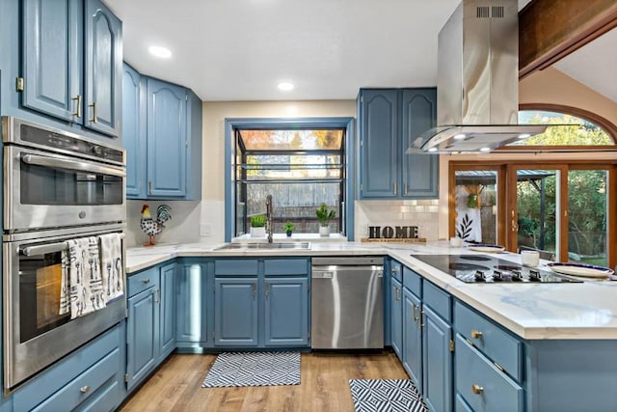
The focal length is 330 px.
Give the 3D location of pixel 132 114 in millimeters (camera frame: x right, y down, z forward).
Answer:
(-1475, -768, 2785)

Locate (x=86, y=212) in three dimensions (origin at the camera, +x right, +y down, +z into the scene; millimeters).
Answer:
(-1125, 34, 1682)

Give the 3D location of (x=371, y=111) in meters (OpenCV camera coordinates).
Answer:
(0.63, -0.95, 3.32)

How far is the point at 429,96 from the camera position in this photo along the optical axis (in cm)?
332

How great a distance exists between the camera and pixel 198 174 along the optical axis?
11.6 ft

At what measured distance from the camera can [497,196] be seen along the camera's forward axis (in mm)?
3629

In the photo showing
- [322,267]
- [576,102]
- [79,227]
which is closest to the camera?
[79,227]

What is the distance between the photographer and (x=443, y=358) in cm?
174

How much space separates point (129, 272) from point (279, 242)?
5.47ft

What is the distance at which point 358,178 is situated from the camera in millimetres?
3430

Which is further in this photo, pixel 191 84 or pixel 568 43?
pixel 191 84

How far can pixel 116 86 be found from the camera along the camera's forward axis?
78.5 inches

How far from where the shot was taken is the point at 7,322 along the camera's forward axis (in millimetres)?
1260

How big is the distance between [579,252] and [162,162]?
4.46 meters

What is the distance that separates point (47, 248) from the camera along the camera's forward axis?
1.42 m

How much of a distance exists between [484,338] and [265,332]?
2.02 metres

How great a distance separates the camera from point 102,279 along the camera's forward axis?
1.72 metres

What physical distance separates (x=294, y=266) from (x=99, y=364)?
5.08 feet

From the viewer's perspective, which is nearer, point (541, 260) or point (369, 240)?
point (541, 260)

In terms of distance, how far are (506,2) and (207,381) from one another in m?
3.21

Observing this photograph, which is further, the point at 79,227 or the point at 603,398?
the point at 79,227

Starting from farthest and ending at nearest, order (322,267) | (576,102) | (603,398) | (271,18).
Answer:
(576,102) → (322,267) → (271,18) → (603,398)

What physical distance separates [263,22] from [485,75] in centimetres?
141
